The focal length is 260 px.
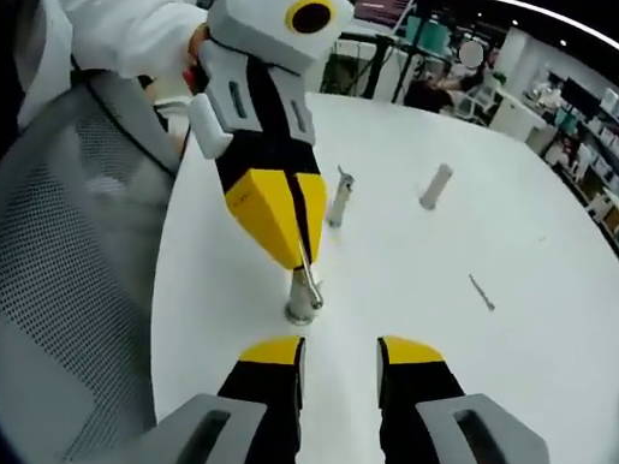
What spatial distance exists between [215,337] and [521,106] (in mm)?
3751

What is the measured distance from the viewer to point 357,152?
39.3 centimetres

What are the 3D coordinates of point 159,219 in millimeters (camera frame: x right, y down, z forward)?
(-183, -14, 272)

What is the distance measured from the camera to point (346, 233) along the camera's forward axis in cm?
27.4

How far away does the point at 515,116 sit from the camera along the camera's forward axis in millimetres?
2243

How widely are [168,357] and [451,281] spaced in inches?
11.22

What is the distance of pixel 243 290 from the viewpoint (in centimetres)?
21.4

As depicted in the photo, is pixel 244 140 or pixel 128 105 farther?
pixel 128 105

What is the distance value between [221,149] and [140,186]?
211 millimetres

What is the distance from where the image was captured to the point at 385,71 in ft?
5.65

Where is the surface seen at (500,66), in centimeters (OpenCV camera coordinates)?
(375.1, -332.0, 320.2)

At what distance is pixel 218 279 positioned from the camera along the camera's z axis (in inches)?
8.57

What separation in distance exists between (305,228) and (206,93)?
84 mm

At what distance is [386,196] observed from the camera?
327 millimetres

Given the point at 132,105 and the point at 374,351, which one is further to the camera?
the point at 132,105

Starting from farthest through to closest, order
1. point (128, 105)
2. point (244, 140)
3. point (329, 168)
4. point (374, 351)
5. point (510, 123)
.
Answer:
point (510, 123) → point (329, 168) → point (128, 105) → point (374, 351) → point (244, 140)

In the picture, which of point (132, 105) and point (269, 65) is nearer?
point (269, 65)

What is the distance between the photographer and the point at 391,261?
257 mm

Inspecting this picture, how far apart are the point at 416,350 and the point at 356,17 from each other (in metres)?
0.97

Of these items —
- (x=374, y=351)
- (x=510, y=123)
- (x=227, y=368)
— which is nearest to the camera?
(x=227, y=368)

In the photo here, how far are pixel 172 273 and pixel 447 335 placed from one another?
0.27 metres

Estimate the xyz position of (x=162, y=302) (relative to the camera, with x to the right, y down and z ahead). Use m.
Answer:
(-0.130, 0.062, 0.192)

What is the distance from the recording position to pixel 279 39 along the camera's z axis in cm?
11.5
